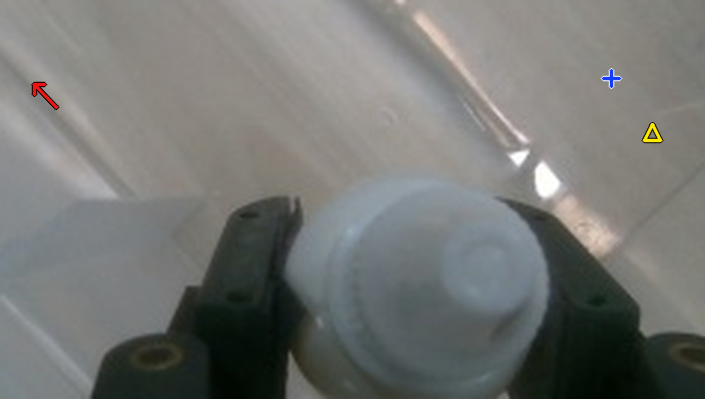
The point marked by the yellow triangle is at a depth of 7 inches.
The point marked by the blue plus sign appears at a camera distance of 7 inches.
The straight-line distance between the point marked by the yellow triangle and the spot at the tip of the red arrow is 7 inches.
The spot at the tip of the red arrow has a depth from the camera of 7 inches.
